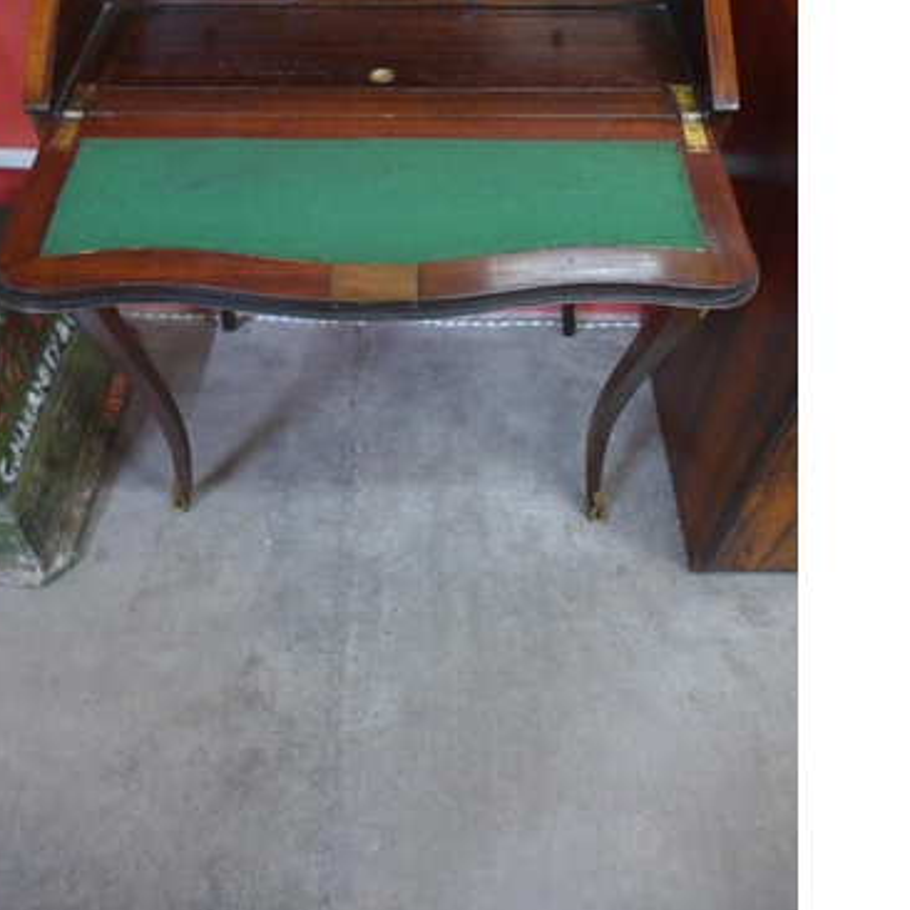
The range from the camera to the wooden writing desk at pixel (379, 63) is 144cm.
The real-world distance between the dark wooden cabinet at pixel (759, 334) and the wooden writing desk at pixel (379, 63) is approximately 54cm.
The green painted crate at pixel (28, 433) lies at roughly 173cm from the camera.
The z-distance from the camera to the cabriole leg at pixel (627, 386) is 160cm.
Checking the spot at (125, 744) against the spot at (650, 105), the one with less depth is the spot at (650, 105).
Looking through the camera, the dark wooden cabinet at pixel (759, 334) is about 155cm away.
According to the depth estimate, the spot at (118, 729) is 165cm from the camera.
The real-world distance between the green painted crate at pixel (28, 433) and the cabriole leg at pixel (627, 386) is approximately 76cm.
